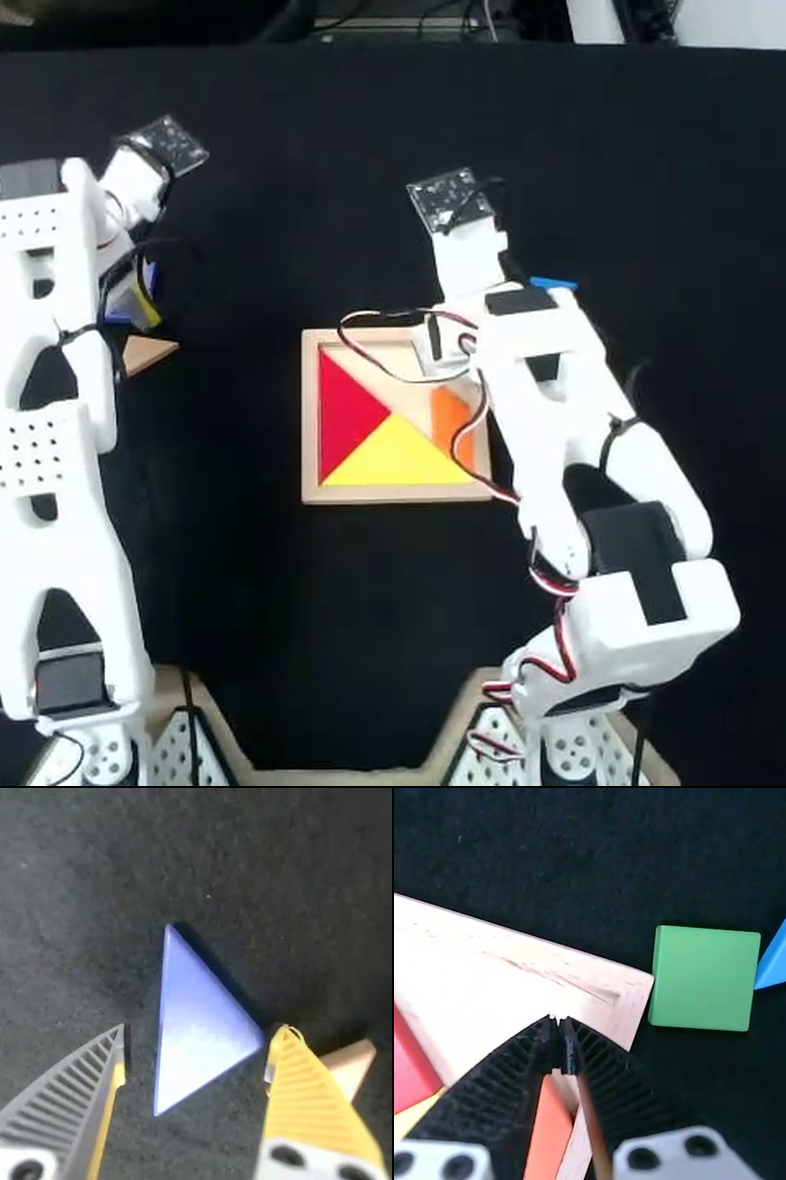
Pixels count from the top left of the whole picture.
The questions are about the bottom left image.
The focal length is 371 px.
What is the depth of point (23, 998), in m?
0.128
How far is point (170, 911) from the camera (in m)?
0.110
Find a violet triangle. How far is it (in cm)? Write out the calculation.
Pixel: (199, 1021)
Edge pixels: (159, 1019), (259, 1026)
Apparent span = √((259 - 159)² + (1026 - 1019)²) = 100 px
True span ≈ 3.1 cm
Depth = focal length × true span / apparent span = 371 × 3.1 / 100 = 11.5 cm
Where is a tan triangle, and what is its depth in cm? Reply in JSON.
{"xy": [353, 1061], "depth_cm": 11.2}
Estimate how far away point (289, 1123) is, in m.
0.085
